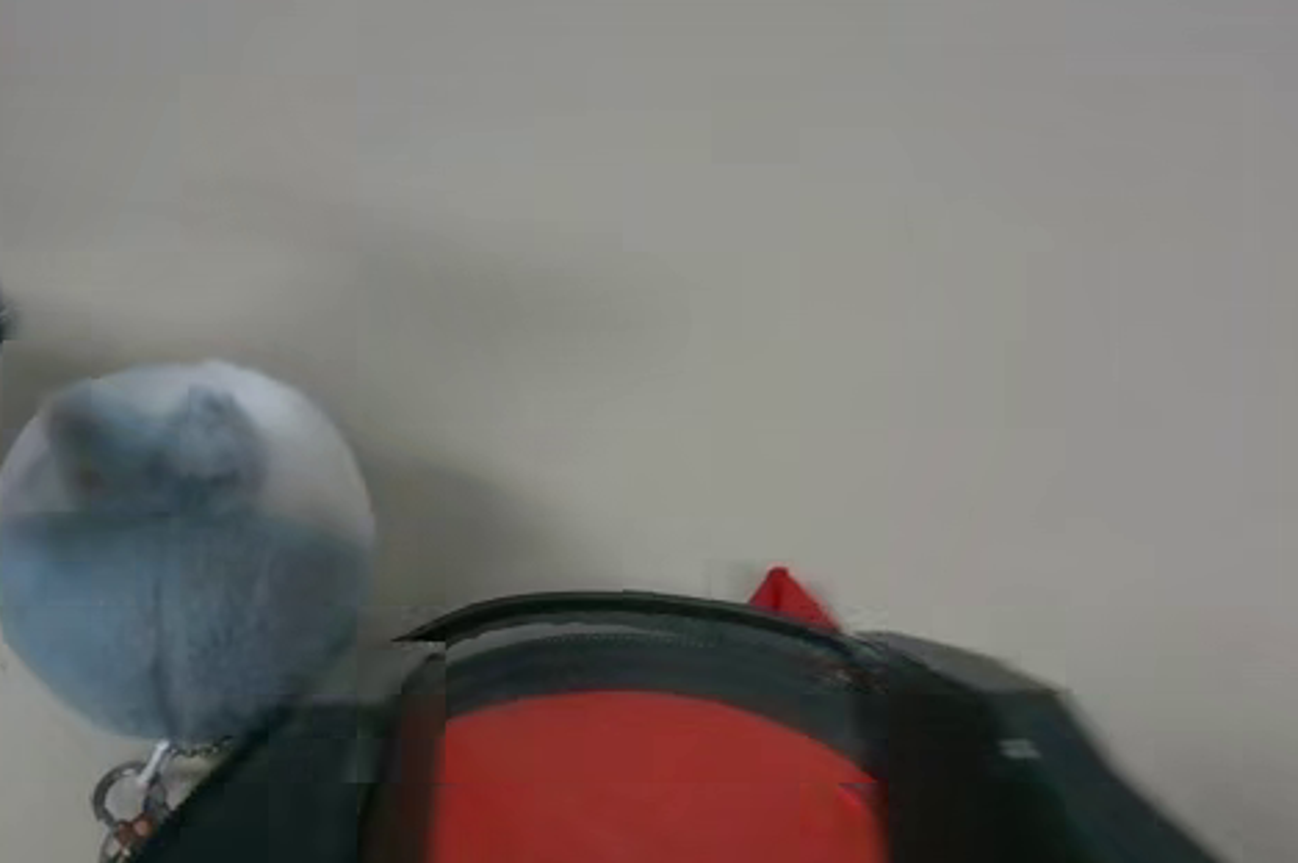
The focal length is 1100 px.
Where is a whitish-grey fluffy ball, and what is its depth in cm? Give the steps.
Pixel: (178, 546)
Edge pixels: (43, 679), (315, 407)
Size in pixels = sqrt((315 - 43)**2 + (679 - 407)**2) = 385 px
Real size ~ 7.0 cm
Depth = focal length * real size / size in pixels = 1100 * 7.0 / 385 = 20.0 cm
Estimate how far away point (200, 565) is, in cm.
18.7
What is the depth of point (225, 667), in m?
0.194
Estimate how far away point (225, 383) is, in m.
0.200
